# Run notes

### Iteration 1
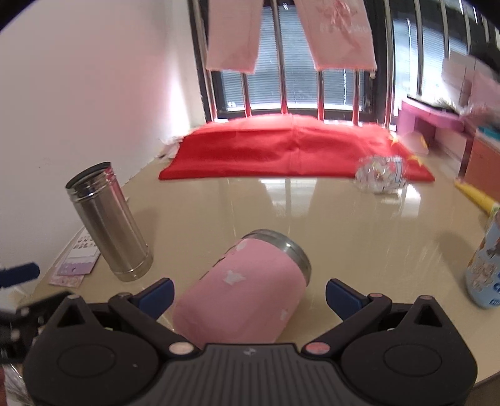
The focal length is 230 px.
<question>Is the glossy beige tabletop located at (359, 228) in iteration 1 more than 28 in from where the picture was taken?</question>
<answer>No</answer>

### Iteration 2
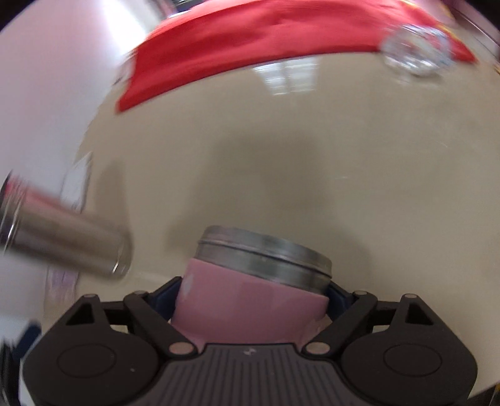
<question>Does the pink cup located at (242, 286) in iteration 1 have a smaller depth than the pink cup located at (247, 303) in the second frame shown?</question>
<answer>No</answer>
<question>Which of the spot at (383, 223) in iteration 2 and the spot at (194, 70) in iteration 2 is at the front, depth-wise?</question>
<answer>The spot at (383, 223) in iteration 2</answer>
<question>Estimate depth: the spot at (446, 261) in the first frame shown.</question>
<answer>9.2 in</answer>
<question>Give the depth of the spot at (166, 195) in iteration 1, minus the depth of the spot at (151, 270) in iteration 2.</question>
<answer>9.9 in</answer>
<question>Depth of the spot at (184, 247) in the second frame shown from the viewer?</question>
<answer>7.6 in</answer>
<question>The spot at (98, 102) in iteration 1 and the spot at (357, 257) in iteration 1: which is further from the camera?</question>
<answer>The spot at (98, 102) in iteration 1</answer>
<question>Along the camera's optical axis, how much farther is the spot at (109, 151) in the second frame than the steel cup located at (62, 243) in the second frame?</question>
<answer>6.4 in</answer>
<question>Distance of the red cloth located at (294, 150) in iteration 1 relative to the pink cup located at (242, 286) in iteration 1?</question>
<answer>17.5 in</answer>
